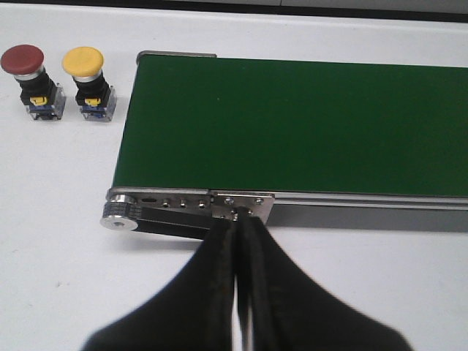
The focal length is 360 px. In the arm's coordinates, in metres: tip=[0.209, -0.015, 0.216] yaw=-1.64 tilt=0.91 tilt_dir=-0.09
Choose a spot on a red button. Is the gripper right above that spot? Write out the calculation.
Red button: pixel (22, 58)
Spot straight below the gripper: (218, 337)
Offset right in the picture ≈ -0.194 m
Offset up in the picture ≈ 0.225 m
Picture right, in the arm's axes = (cos(yaw), sin(yaw)) = (cos(-1.64), sin(-1.64)) = (-0.069, -0.998)
Picture up, in the arm's axes = (-sin(yaw), cos(yaw)) = (0.998, -0.069)
Move = offset right * picture right + offset up * picture up = -0.194 * (-0.069, -0.998) + 0.225 * (0.998, -0.069) = (0.238, 0.178) m
New position = tip + move = (0.209, -0.015) + (0.238, 0.178) = (0.447, 0.163) m
Distance to move = sqrt(0.238^2 + 0.178^2) = 0.297 m
Lined up (within 0.02 m)? 0.297 >= 0.02, so no
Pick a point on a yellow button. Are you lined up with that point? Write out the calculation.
Yellow button: pixel (83, 61)
Spot straight below the gripper: (218, 337)
Offset right in the picture ≈ -0.138 m
Offset up in the picture ≈ 0.227 m
Picture right, in the arm's axes = (cos(yaw), sin(yaw)) = (cos(-1.64), sin(-1.64)) = (-0.069, -0.998)
Picture up, in the arm's axes = (-sin(yaw), cos(yaw)) = (0.998, -0.069)
Move = offset right * picture right + offset up * picture up = -0.138 * (-0.069, -0.998) + 0.227 * (0.998, -0.069) = (0.236, 0.122) m
New position = tip + move = (0.209, -0.015) + (0.236, 0.122) = (0.445, 0.107) m
Distance to move = sqrt(0.236^2 + 0.122^2) = 0.266 m
Lined up (within 0.02 m)? 0.266 >= 0.02, so no
